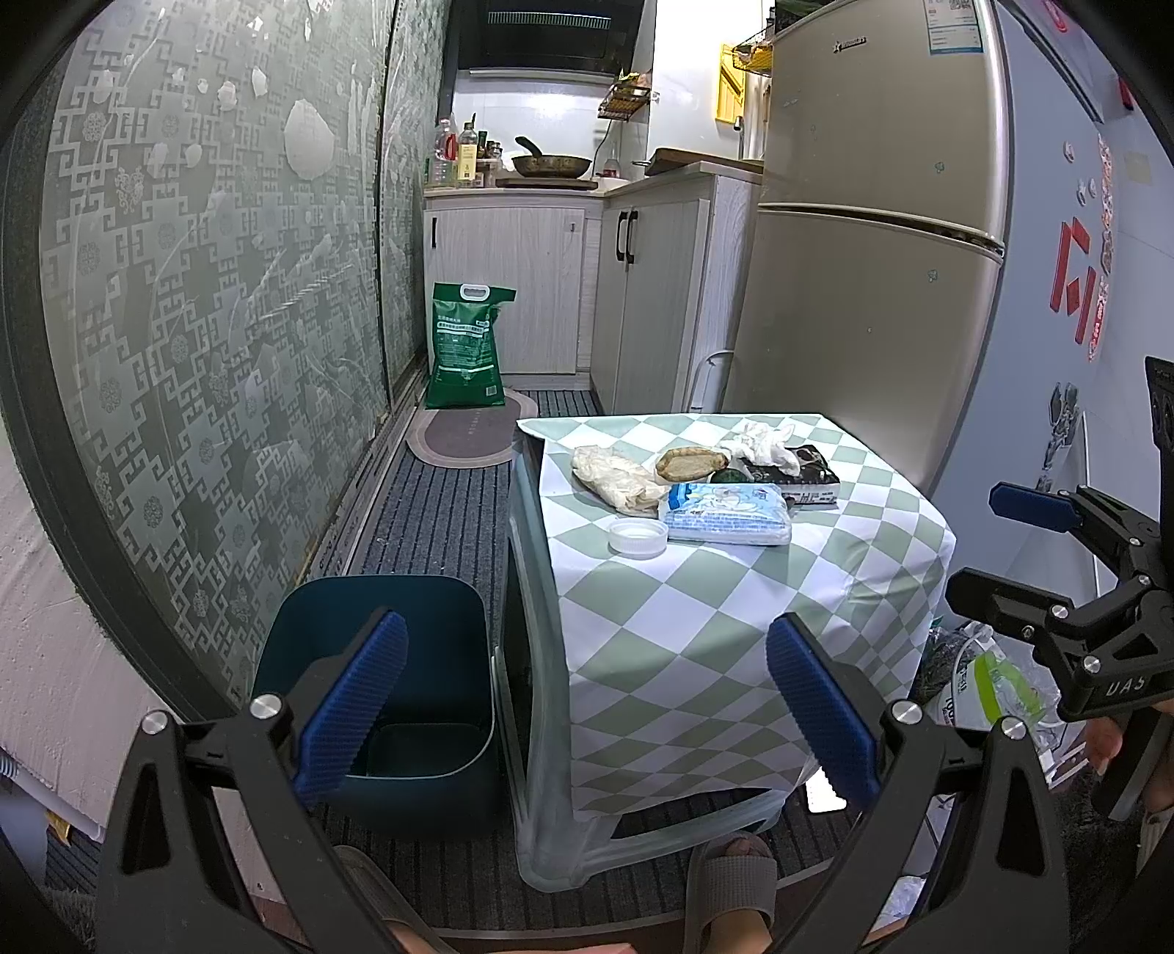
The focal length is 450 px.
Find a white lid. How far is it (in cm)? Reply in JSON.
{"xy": [637, 535], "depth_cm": 24.0}
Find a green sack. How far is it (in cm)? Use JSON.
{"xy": [467, 346], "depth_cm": 139.1}
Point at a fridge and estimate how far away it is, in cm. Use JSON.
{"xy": [866, 243], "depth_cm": 32.7}
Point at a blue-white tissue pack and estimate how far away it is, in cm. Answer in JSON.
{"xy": [731, 513], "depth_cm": 23.6}
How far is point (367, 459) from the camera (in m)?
0.937
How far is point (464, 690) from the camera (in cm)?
53.4
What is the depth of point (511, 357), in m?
1.553
